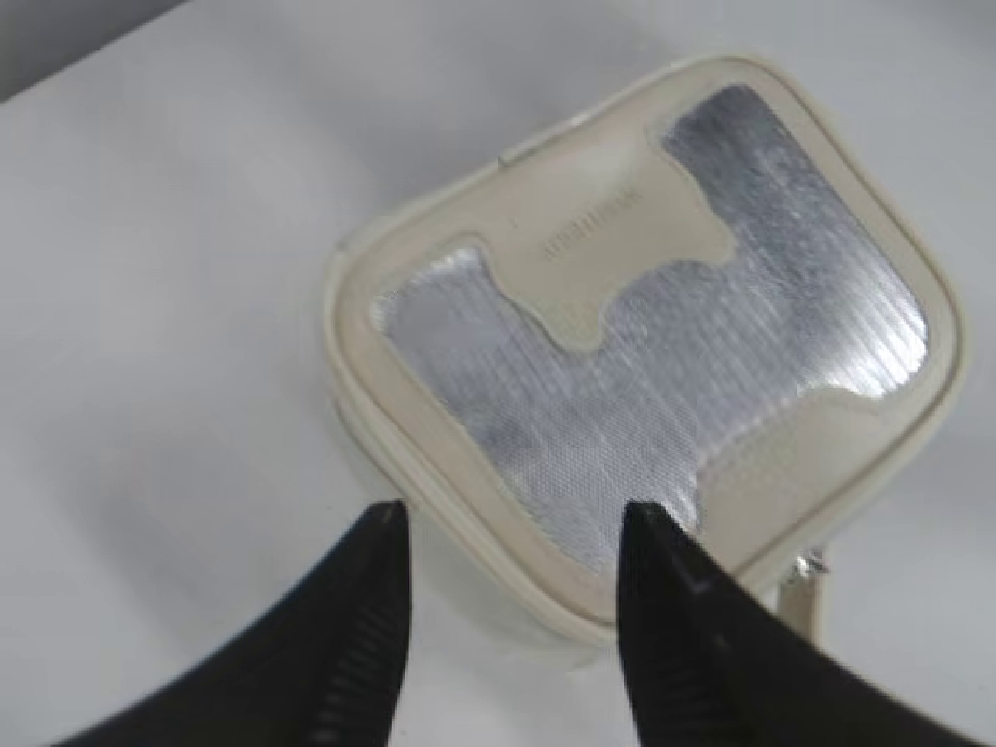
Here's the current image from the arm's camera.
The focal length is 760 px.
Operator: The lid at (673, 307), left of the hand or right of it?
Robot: Right, as far as I can tell.
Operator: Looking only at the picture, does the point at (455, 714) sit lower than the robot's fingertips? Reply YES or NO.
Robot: YES.
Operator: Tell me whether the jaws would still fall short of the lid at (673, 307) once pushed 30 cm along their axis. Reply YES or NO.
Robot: NO
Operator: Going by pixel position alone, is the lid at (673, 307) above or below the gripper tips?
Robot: The lid at (673, 307) appears above the gripper tips in the frame.
